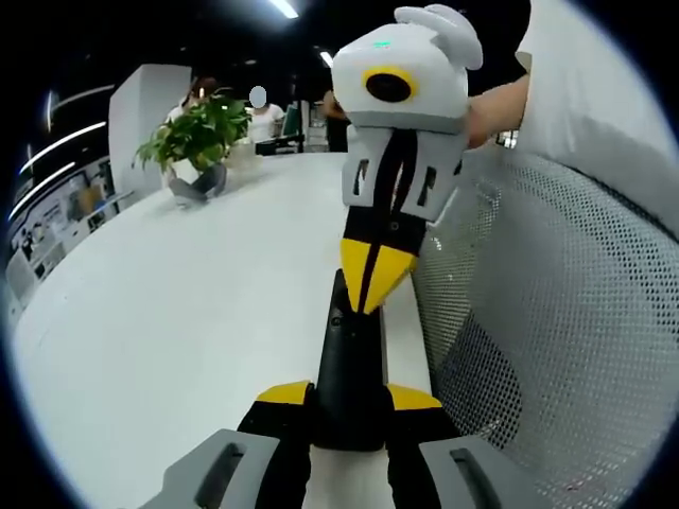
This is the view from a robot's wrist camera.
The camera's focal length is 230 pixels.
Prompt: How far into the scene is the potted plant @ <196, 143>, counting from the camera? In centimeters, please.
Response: 41.8 centimeters

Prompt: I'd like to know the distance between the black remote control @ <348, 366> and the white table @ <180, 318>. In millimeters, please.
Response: 163 millimeters

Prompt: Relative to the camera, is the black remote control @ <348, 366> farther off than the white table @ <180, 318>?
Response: nope

